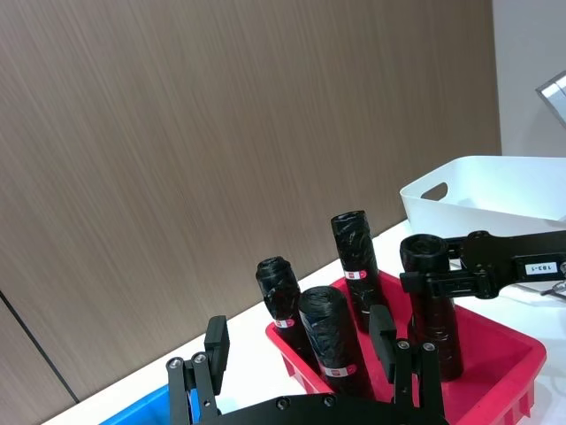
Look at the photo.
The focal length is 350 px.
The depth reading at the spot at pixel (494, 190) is 63 cm.
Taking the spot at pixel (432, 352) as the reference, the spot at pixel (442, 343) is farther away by 19 cm.
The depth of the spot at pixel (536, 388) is 34 cm.
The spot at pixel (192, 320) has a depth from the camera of 57 cm.
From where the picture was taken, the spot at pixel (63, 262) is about 47 cm away.
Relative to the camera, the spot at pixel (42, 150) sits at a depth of 44 cm.
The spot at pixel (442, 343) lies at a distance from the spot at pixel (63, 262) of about 48 cm.
